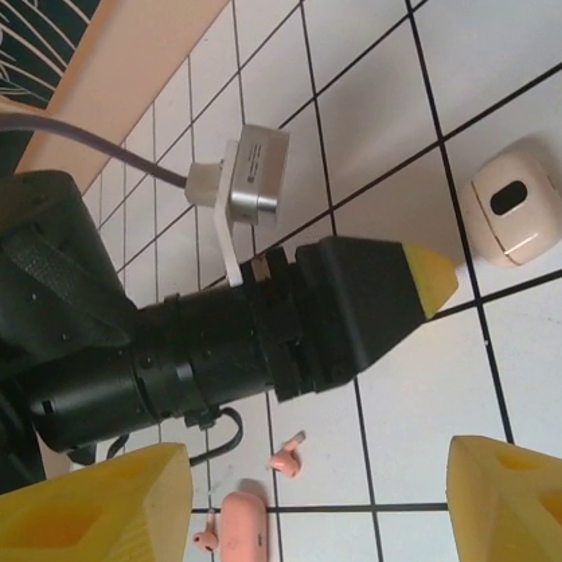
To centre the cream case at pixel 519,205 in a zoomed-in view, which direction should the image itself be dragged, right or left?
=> Left
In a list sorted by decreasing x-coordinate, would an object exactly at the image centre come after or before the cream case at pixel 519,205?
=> After
